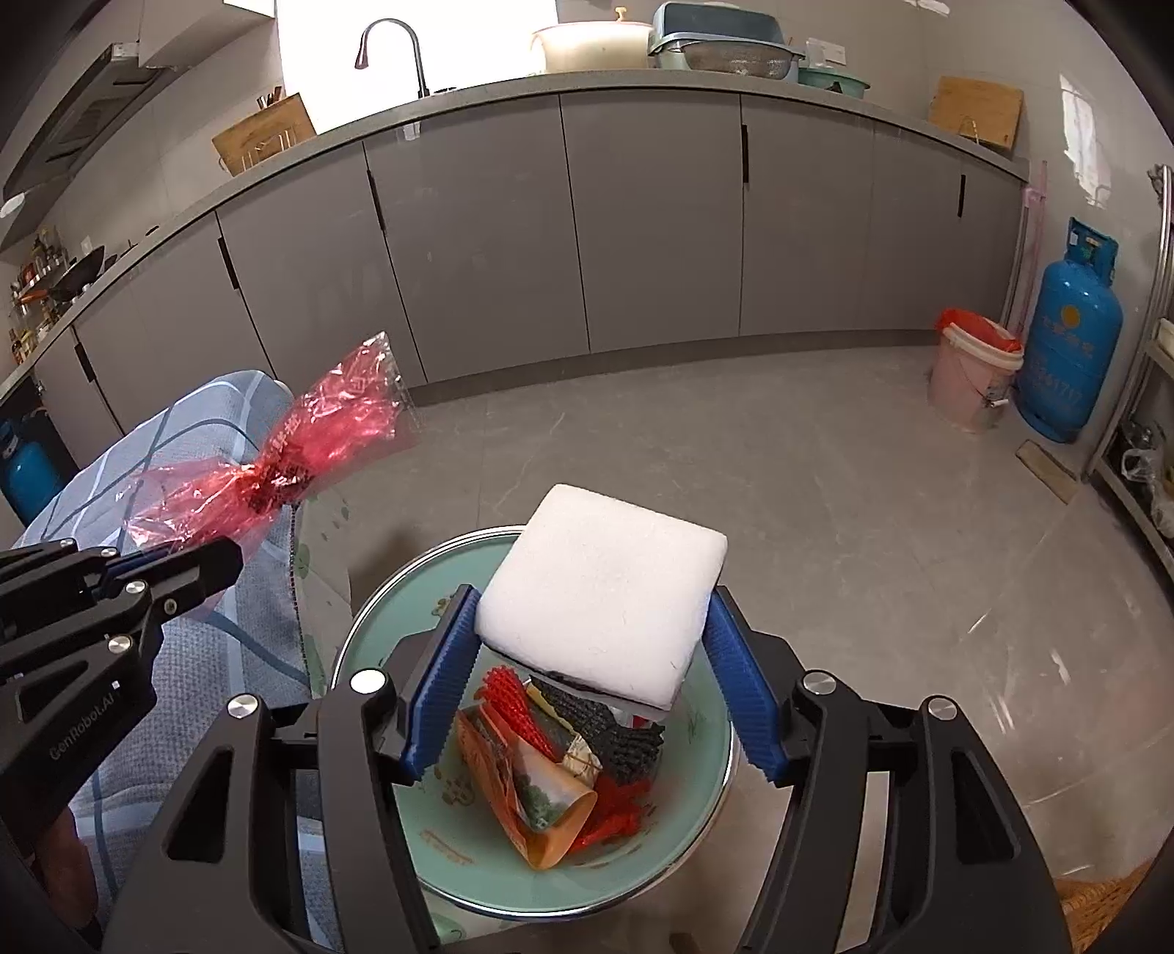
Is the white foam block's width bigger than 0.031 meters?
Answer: yes
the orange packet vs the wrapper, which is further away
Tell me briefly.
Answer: Looks like the orange packet.
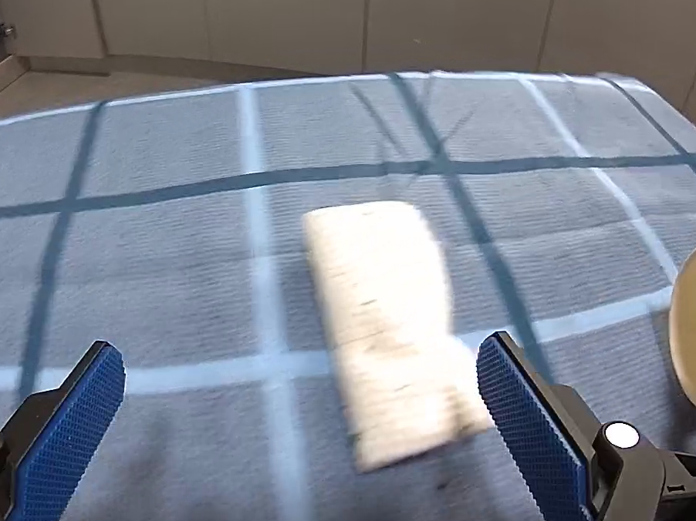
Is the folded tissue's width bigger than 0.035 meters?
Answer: yes
